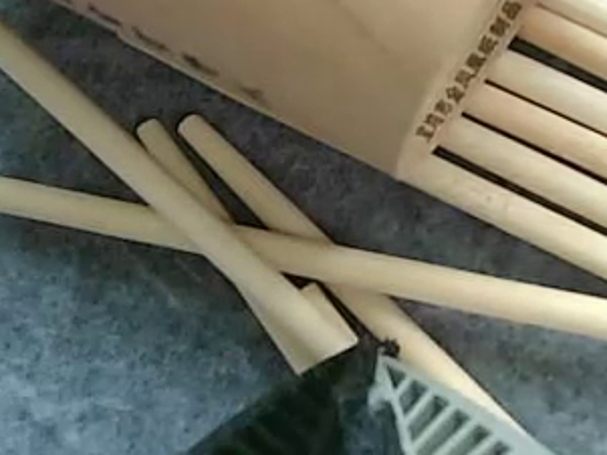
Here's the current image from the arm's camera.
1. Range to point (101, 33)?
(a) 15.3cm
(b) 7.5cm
a
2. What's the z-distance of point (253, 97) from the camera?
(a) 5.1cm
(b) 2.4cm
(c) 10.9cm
c
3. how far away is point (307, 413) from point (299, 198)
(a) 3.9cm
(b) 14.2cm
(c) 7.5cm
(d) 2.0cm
a
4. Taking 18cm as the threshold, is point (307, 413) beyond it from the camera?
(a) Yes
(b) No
b
